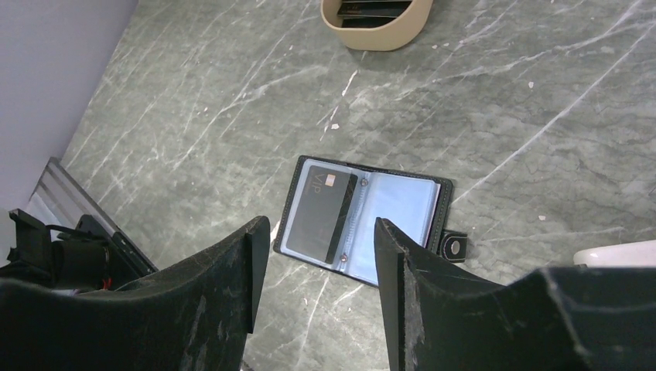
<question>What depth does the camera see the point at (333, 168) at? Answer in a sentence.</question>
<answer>Relative to the camera, the point at (333, 168) sits at a depth of 32.8 centimeters.</answer>
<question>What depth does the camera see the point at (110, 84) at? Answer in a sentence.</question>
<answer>Relative to the camera, the point at (110, 84) sits at a depth of 58.9 centimeters.</answer>
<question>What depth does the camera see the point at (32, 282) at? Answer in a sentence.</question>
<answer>Relative to the camera, the point at (32, 282) sits at a depth of 35.9 centimeters.</answer>
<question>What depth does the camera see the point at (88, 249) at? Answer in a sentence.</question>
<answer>Relative to the camera, the point at (88, 249) sits at a depth of 43.8 centimeters.</answer>
